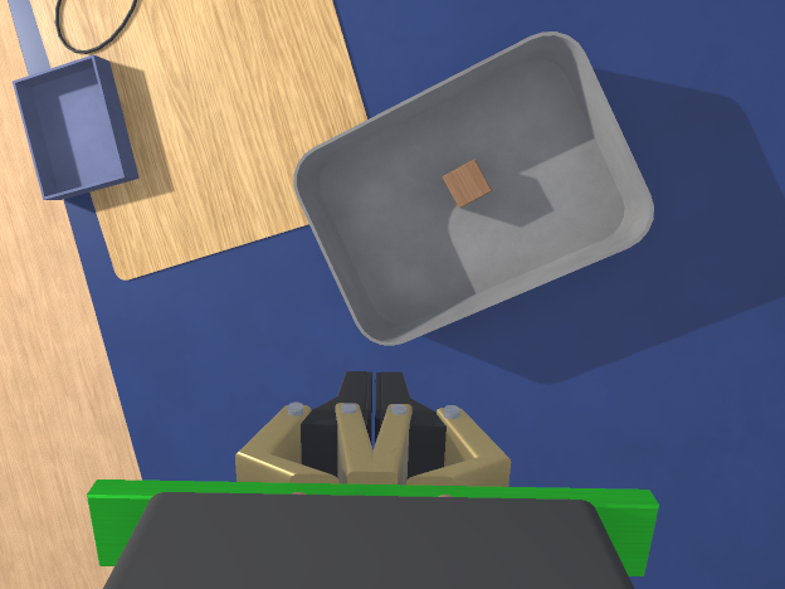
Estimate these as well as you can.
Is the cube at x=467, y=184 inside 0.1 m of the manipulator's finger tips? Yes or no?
no
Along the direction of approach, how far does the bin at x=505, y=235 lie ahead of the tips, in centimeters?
The bin at x=505, y=235 is 26.8 cm ahead.
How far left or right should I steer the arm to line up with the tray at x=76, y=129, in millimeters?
Something like 273 mm left.
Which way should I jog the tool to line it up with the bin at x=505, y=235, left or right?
Should be right.
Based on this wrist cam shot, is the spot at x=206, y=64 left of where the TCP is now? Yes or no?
yes
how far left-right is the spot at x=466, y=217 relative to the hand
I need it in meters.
Maybe 0.072 m right.
